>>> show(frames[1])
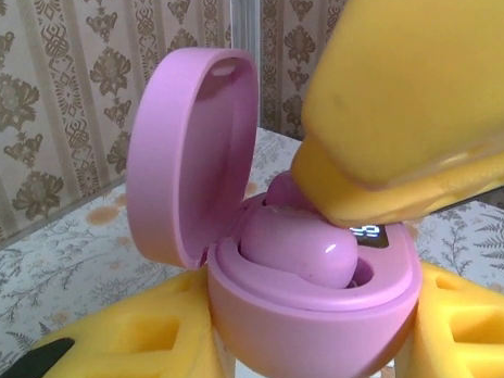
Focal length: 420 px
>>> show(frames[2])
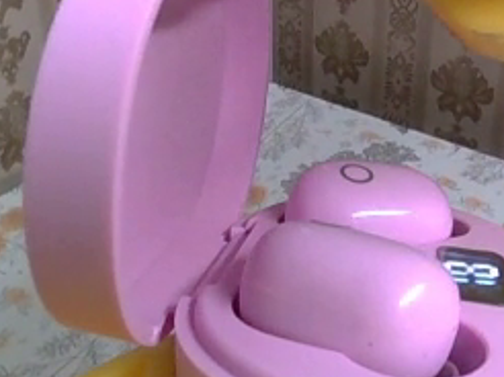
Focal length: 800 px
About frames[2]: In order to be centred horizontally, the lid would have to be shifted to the right.
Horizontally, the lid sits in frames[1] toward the left.
